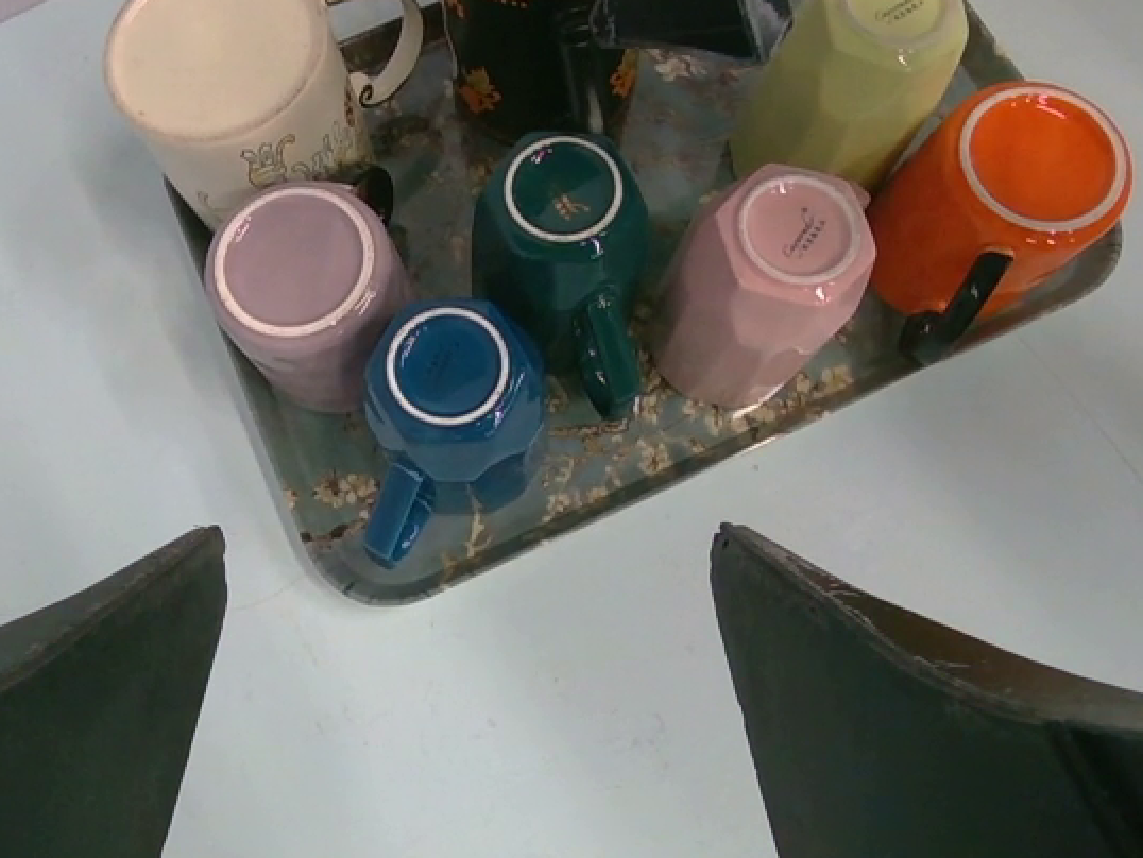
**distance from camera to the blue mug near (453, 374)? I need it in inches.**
12.4

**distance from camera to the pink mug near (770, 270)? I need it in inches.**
12.5

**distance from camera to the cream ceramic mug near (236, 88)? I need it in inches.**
13.9

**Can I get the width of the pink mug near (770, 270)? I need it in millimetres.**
73

